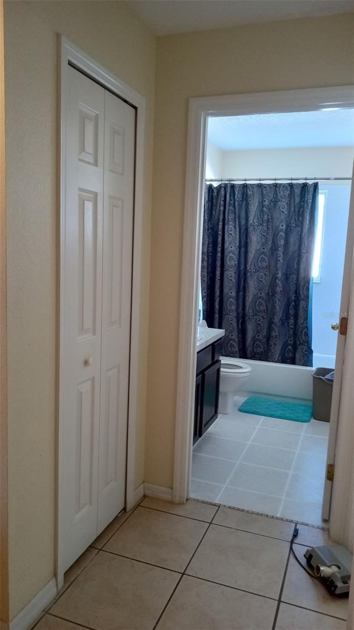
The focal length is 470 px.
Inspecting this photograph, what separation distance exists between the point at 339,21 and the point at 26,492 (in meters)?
2.39

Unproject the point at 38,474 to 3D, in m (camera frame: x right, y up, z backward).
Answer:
(-0.51, -0.59, -1.75)

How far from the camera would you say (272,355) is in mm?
4758

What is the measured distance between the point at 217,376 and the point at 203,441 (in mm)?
504

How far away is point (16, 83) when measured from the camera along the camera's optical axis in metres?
1.49

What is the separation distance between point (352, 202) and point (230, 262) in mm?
2578

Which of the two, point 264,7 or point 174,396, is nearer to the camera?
point 264,7

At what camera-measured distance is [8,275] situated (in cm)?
152

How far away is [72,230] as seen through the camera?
184cm

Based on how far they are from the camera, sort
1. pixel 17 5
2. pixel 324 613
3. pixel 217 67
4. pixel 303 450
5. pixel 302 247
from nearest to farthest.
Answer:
pixel 17 5
pixel 324 613
pixel 217 67
pixel 303 450
pixel 302 247

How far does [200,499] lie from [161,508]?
24 cm

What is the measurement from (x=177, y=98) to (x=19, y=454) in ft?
6.19

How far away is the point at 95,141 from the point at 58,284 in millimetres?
658

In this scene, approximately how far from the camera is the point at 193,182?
8.05 ft

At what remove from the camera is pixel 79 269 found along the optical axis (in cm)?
194

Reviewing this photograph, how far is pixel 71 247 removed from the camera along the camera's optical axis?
1.84m

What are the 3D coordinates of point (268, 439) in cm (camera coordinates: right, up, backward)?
(71, -97, -367)

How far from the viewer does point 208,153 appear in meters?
4.79

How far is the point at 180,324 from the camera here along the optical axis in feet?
8.41

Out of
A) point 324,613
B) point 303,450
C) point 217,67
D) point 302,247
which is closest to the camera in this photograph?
point 324,613

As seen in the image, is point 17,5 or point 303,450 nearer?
point 17,5

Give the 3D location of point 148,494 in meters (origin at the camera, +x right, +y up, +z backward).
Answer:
(-0.17, -1.04, -2.76)

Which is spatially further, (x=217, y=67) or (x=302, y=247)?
(x=302, y=247)
